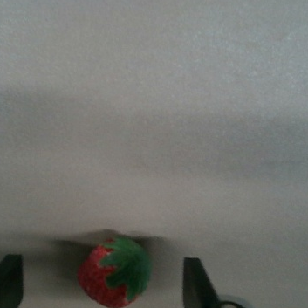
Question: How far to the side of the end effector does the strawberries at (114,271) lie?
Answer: Right by 0.6 centimeters

